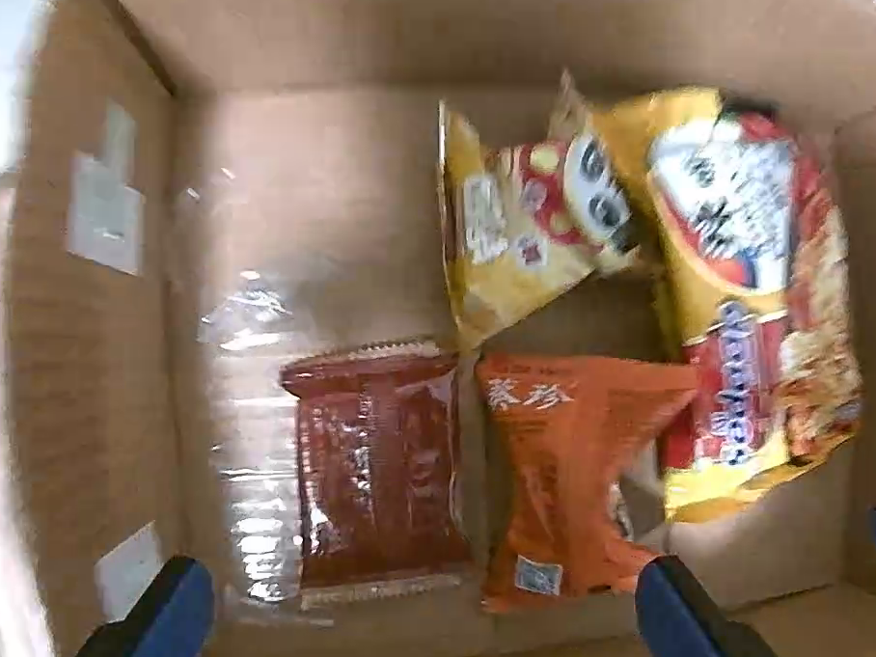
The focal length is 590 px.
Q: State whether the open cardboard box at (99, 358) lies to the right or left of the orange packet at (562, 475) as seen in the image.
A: Left
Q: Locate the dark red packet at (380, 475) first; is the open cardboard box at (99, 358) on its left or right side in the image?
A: Left
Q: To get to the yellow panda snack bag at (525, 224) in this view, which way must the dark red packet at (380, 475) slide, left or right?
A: Right
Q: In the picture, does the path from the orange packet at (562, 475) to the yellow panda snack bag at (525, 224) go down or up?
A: Up
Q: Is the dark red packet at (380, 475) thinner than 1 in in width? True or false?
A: False
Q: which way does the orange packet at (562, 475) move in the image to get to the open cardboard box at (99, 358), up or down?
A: Up
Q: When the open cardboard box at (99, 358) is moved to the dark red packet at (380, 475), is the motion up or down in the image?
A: Down
